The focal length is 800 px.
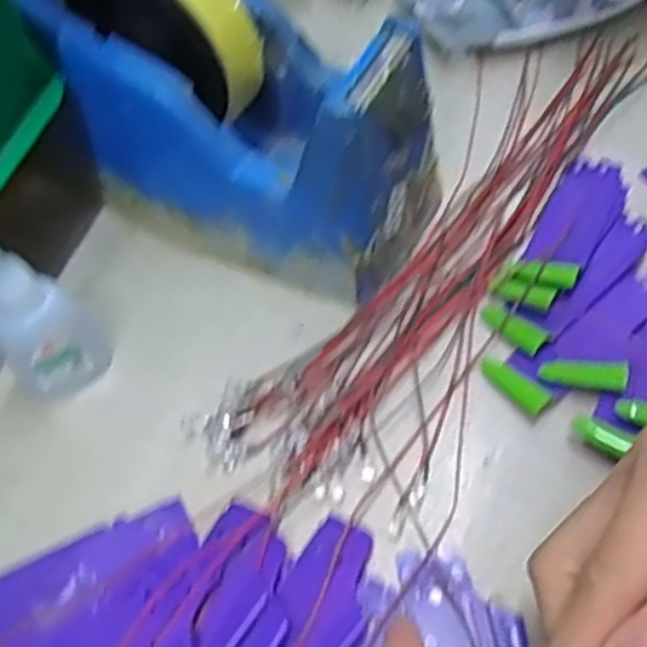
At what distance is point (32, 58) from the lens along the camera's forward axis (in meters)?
0.30

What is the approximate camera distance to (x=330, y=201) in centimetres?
29.1

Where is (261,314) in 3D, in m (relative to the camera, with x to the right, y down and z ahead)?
(-0.026, -0.004, 0.332)

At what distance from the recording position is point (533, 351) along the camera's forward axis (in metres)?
0.31

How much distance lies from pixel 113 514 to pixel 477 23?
0.951ft

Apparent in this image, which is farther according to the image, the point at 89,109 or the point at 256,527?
the point at 89,109

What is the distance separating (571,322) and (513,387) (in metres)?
0.03

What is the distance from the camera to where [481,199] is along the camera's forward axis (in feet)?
1.15

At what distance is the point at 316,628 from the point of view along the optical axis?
25.6cm

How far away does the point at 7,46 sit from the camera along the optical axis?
28.7 cm

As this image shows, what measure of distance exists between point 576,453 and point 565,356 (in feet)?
0.13

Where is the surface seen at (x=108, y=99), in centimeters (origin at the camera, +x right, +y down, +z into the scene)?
(-8.2, -8.4, 30.9)

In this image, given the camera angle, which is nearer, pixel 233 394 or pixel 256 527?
pixel 256 527

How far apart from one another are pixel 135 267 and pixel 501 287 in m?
0.16

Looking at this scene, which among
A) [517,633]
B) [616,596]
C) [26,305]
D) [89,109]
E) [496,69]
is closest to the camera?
[616,596]

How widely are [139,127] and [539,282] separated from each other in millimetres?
167

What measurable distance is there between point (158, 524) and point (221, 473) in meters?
0.03

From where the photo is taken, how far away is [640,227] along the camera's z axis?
334 millimetres

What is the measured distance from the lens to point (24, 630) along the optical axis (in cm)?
26.2

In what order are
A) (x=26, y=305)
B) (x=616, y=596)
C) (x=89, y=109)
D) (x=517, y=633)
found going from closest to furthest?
(x=616, y=596) → (x=517, y=633) → (x=26, y=305) → (x=89, y=109)

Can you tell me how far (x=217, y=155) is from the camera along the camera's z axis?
306 millimetres

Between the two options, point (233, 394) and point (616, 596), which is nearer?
point (616, 596)

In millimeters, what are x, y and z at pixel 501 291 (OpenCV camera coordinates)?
(73, -13, 326)
